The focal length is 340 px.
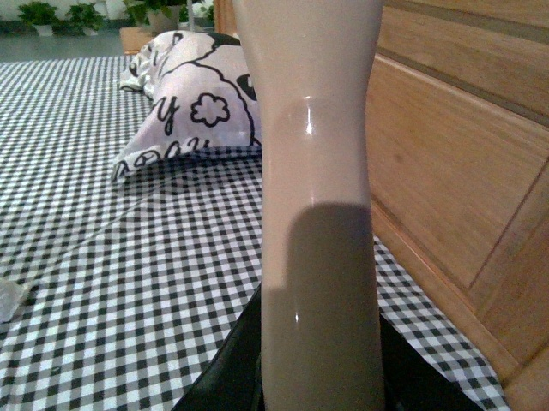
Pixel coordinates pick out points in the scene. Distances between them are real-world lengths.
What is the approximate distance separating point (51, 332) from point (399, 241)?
0.47 m

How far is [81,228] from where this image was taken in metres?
0.53

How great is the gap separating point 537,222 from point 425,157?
0.16 metres

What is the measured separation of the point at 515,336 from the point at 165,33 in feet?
2.87

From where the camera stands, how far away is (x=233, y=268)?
0.47m

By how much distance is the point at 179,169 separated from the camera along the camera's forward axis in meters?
0.68

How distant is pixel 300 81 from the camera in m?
0.08

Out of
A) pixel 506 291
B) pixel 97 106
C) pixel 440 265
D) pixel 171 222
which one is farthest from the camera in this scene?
pixel 97 106

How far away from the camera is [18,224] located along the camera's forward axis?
53.0 cm

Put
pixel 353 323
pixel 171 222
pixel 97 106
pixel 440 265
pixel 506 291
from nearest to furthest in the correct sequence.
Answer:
pixel 353 323
pixel 506 291
pixel 440 265
pixel 171 222
pixel 97 106

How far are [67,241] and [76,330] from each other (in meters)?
0.17

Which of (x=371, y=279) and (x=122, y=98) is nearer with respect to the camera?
(x=371, y=279)

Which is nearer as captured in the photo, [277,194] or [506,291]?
[277,194]

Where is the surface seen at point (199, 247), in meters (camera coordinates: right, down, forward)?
(-0.111, 0.057, 0.505)

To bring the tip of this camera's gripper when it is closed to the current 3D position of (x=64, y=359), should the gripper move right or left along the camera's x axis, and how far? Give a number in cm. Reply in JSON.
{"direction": "left", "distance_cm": 23.1}

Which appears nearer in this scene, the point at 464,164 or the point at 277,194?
the point at 277,194

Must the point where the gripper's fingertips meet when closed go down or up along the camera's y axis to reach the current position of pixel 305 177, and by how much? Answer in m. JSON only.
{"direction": "up", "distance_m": 0.029}

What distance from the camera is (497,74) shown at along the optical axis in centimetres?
33.6

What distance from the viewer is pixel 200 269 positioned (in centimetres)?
47.1

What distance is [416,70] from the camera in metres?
0.44

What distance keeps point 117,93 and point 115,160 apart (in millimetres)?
513

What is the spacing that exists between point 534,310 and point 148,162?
561 mm

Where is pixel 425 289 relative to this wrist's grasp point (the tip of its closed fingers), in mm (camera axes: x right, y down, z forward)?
(201, 90, 373)

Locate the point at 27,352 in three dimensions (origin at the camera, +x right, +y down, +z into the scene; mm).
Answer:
(-265, 154, 363)

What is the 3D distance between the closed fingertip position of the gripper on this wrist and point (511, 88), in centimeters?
34.4

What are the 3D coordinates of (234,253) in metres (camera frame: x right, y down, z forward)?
(-0.058, 0.063, 0.497)

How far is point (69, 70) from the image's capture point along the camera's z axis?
1154 mm
